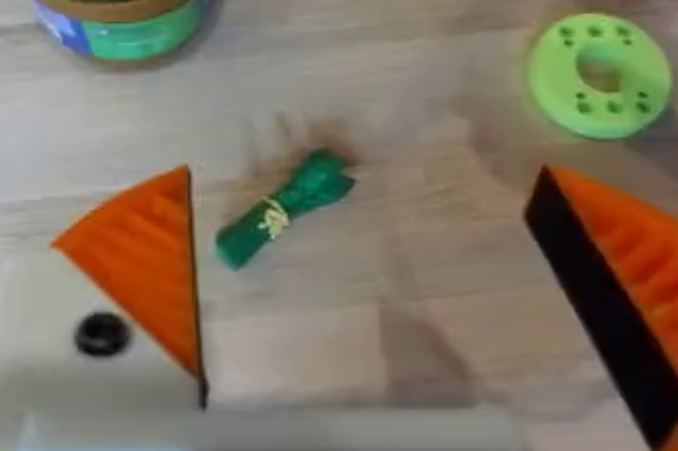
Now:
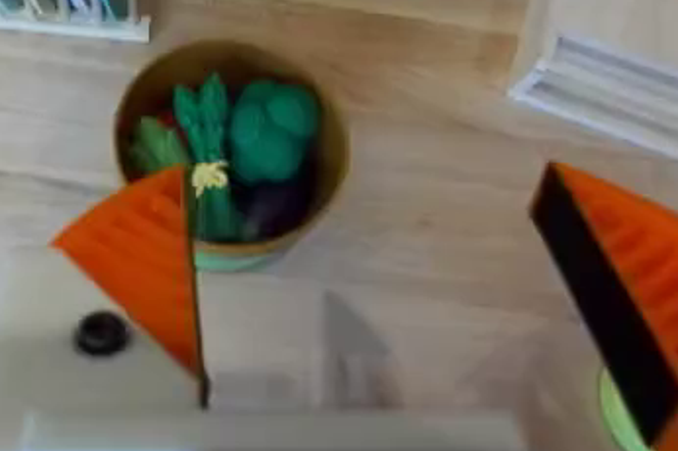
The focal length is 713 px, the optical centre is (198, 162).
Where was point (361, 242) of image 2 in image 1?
[272, 13]
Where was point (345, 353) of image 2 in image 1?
[278, 110]
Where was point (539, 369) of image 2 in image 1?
[461, 79]
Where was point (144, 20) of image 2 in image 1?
out of view
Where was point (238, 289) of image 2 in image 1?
[166, 80]
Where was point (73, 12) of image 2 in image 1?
out of view
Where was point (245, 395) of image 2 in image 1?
[193, 166]
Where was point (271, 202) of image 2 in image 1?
out of view
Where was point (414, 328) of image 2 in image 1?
[337, 73]
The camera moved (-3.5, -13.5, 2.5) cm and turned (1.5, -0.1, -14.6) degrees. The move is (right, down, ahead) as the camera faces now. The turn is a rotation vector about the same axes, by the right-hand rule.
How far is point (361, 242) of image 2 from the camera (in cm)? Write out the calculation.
Same point in image 1: (272, 13)
Lens distortion: small
Without the rotation = (272, 13) rotated by (-1.5, 0.1, 14.6) degrees = (306, 56)
Disparity in y = 56 - 242 = -186 px
Pixels from centre = 56 - 162 = -106 px
Depth = (focal length * move down - pixels from centre * move ahead) / disparity = (713 * (-13.5) - (-106) * 2.5) / (-186) = (-9625.5 - (-265)) / (-186) = -9360.5 / (-186) = 50.3 cm
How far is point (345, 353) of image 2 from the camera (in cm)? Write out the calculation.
Same point in image 1: (278, 110)
Lens distortion: small
Without the rotation = (278, 110) rotated by (-1.5, 0.1, 14.6) degrees = (287, 150)
Disparity in y = 150 - 353 = -203 px
Pixels from centre = 150 - 162 = -12 px
Depth = (focal length * move down - pixels from centre * move ahead) / disparity = (713 * (-13.5) - (-12) * 2.5) / (-203) = (-9625.5 - (-30)) / (-203) = -9595.5 / (-203) = 47.3 cm
